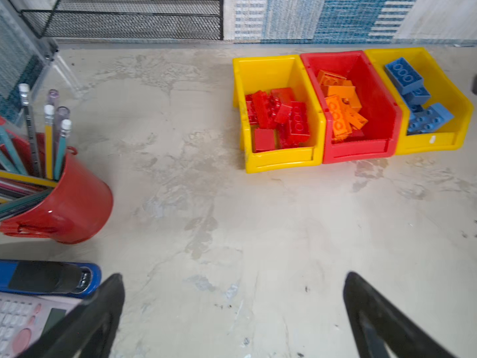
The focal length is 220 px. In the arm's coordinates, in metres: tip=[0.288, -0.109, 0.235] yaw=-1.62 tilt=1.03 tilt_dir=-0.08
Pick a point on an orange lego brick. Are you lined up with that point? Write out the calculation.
Orange lego brick: pixel (339, 125)
Where the gripper would land if lowered vertically: (225, 295)
Gap right in the picture ~ 0.180 m
Gap up in the picture ~ 0.223 m
Picture right, in the arm's axes = (cos(yaw), sin(yaw)) = (cos(-1.62), sin(-1.62)) = (-0.049, -0.999)
Picture up, in the arm's axes = (-sin(yaw), cos(yaw)) = (0.999, -0.049)
Move = gap right * picture right + gap up * picture up = 0.180 * (-0.049, -0.999) + 0.223 * (0.999, -0.049) = (0.214, -0.191) m
New position = tip + move = (0.288, -0.109) + (0.214, -0.191) = (0.502, -0.300) m
Length of the move = sqrt(0.214**2 + (-0.191)**2) = 0.287 m
Lined up (within 0.02 m)? 0.287 >= 0.02, so no
